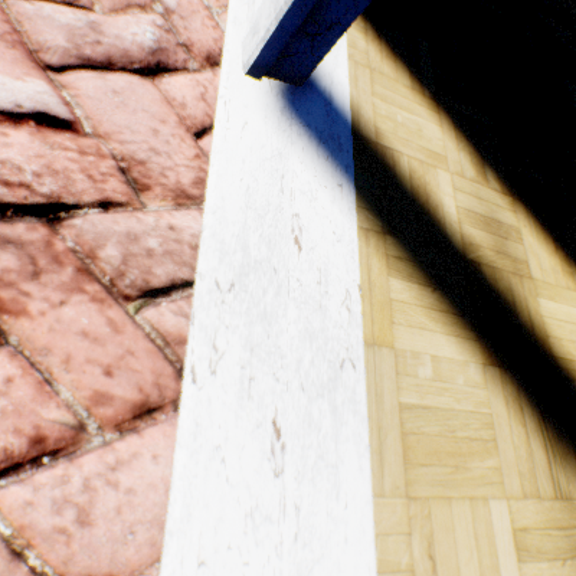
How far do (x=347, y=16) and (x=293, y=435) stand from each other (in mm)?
764

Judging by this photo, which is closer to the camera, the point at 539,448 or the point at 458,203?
the point at 539,448

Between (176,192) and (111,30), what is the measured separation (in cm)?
40

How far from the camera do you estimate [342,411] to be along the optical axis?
0.82 meters

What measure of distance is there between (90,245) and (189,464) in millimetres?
399

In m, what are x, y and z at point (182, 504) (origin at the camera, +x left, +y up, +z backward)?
(0.14, -0.28, -0.65)

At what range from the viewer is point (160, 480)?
30.1 inches

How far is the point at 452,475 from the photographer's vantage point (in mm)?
912

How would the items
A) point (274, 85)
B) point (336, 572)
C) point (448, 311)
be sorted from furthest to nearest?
point (448, 311) → point (274, 85) → point (336, 572)

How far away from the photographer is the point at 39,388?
27.7 inches

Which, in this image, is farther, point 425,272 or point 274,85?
point 425,272

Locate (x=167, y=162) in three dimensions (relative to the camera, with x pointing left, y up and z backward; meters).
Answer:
(0.25, 0.26, -0.92)

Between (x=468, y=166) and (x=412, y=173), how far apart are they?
244mm

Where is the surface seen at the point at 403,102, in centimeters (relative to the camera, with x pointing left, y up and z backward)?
(-32, 51, -121)

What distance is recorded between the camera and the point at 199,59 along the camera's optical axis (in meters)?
1.04

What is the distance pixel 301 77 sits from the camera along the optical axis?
983 mm

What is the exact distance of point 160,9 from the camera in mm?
1015

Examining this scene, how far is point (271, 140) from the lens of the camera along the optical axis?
0.92m

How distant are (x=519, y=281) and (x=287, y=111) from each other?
74 centimetres

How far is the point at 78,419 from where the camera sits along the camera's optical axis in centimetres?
72

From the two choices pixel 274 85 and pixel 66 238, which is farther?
pixel 274 85

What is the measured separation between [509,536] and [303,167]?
0.80m

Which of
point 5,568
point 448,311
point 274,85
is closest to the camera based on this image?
point 5,568
